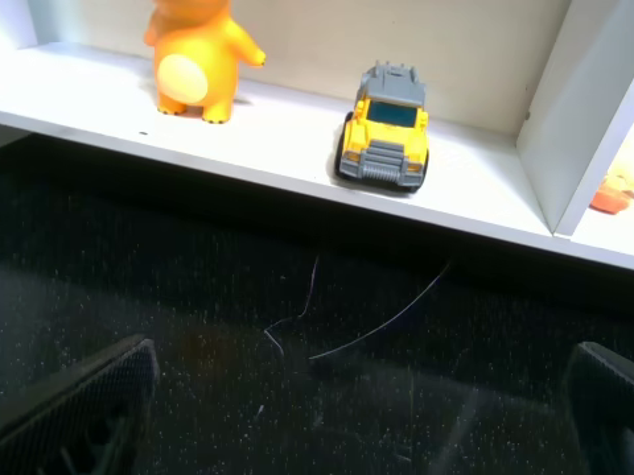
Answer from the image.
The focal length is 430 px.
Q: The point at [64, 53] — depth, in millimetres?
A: 464 mm
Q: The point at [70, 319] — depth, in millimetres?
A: 300 mm
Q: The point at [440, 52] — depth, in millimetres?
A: 403 mm
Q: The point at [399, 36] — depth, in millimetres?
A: 406 mm
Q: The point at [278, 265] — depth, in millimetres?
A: 375 mm
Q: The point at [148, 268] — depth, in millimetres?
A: 352 mm
